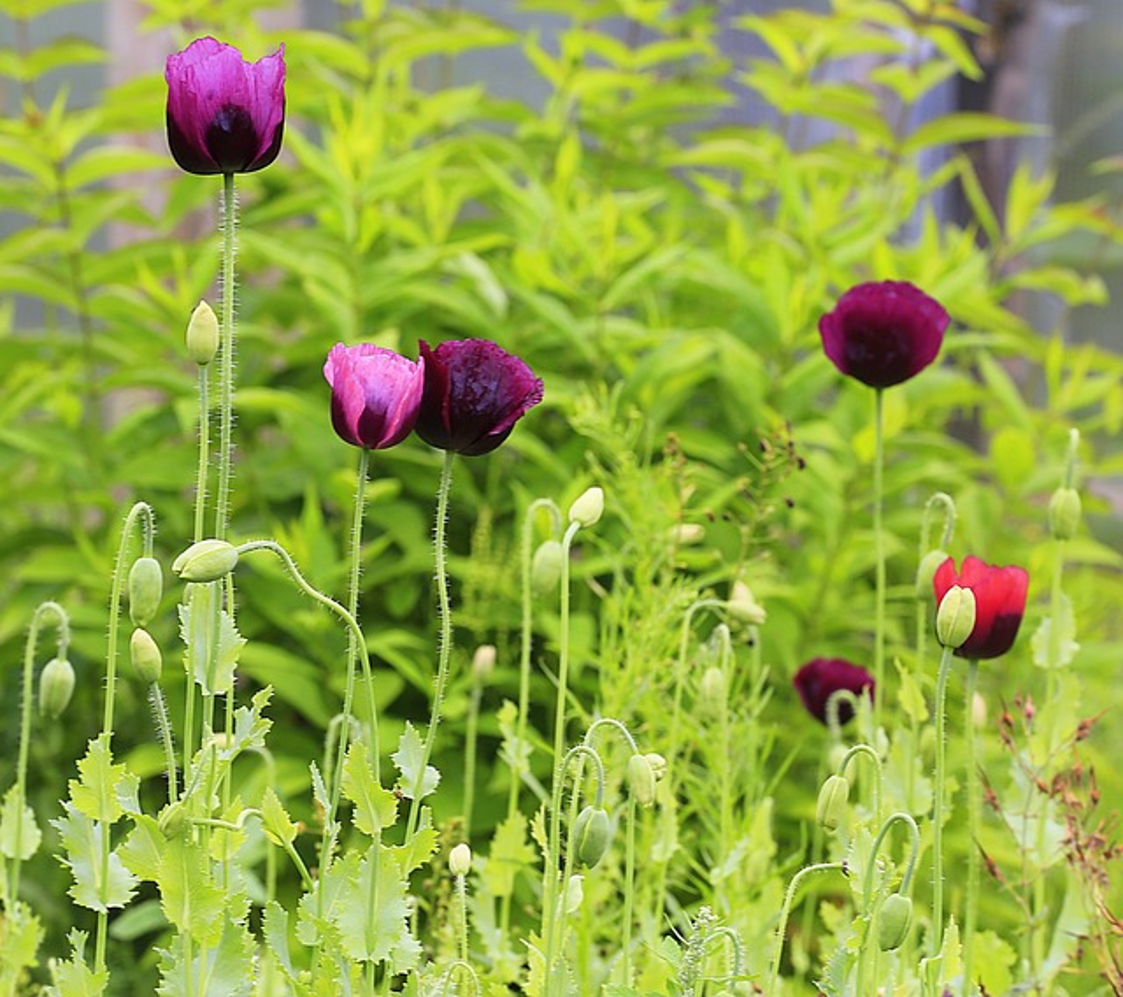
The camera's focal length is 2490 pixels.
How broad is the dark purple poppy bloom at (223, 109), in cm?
5.0
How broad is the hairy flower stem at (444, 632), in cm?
0.5
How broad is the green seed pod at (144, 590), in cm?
1.5
